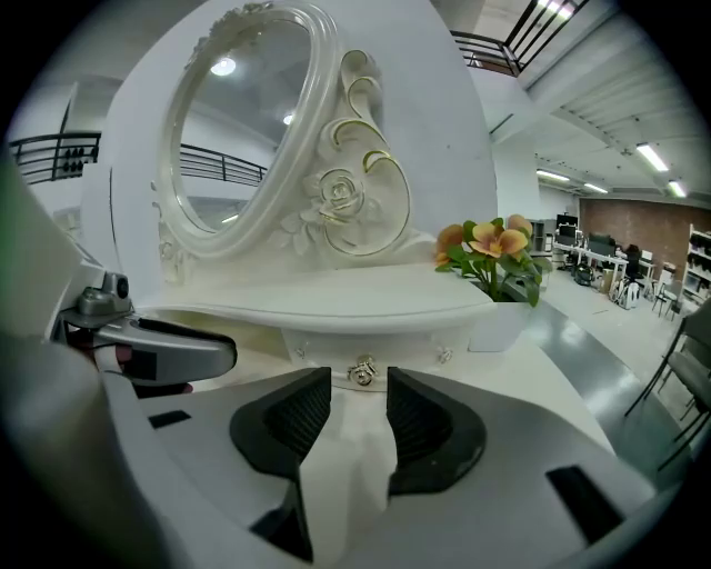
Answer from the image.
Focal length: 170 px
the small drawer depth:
127 mm.
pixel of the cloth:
Not found.
